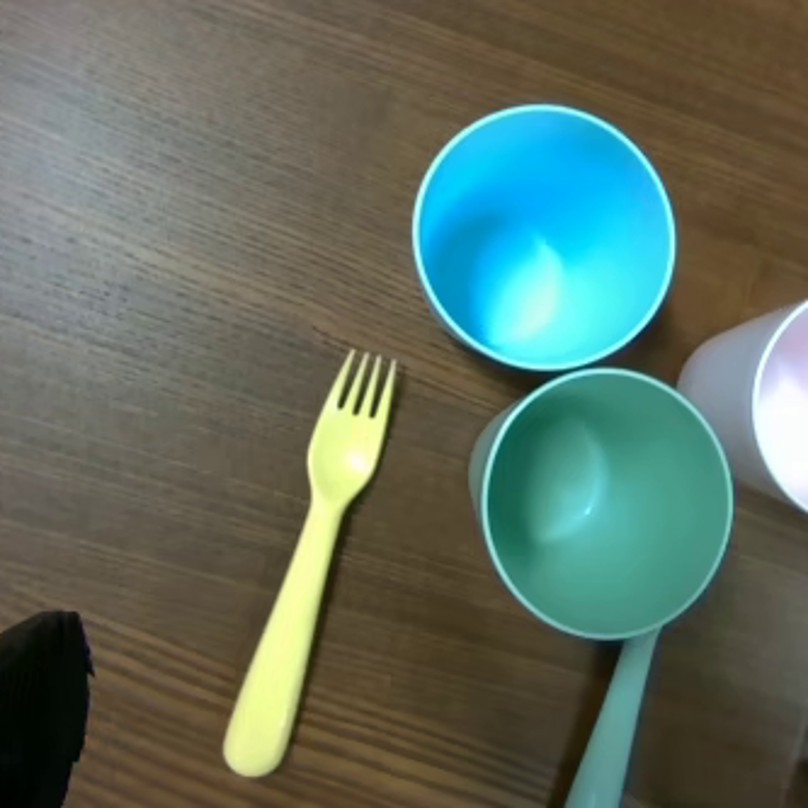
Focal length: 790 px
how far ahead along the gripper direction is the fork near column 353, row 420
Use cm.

18.7 cm

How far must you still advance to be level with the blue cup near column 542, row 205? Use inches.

8.4 in

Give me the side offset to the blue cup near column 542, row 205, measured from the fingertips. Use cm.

right by 2.7 cm

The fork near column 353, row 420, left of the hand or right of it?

left

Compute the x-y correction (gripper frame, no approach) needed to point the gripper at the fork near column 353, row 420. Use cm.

left by 4.3 cm, down by 7.4 cm

